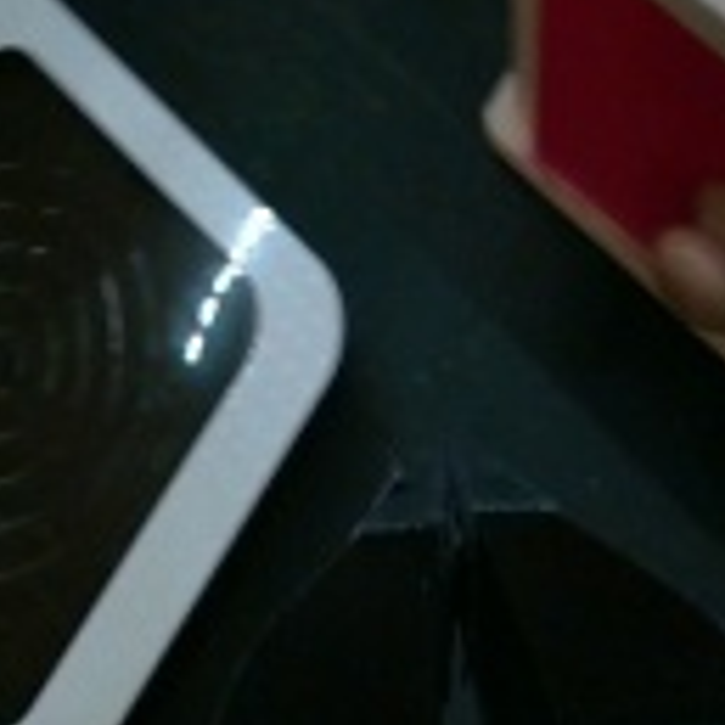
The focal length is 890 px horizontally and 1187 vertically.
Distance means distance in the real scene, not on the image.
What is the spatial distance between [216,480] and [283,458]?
0.059 ft

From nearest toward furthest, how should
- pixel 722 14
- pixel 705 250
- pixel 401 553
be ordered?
pixel 401 553
pixel 722 14
pixel 705 250

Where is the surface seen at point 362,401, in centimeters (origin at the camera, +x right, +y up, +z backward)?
(0.0, -0.9, -25.6)

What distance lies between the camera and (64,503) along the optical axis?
240 millimetres

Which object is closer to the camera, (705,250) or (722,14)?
(722,14)

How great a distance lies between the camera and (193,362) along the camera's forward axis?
0.788 ft

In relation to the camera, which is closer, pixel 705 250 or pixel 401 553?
pixel 401 553

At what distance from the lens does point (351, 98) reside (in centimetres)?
27.8

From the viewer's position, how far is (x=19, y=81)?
271 millimetres

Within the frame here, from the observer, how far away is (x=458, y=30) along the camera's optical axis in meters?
0.276

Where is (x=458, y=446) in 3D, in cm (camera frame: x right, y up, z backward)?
(2.7, -1.8, -24.8)

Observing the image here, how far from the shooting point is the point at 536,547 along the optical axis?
10.5cm

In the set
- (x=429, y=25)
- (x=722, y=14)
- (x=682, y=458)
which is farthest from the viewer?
(x=429, y=25)

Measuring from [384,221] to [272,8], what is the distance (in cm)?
7.0

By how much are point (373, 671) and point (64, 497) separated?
6.90 inches

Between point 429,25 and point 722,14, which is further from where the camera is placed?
point 429,25

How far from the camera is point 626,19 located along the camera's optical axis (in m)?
0.178

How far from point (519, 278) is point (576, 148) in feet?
0.114

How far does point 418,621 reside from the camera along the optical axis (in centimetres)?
9.2

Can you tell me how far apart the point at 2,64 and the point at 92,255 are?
5.9cm

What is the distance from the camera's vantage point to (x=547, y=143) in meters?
0.243

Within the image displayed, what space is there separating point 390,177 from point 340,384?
2.00 inches

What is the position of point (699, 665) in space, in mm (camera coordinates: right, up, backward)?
(32, -22, -82)
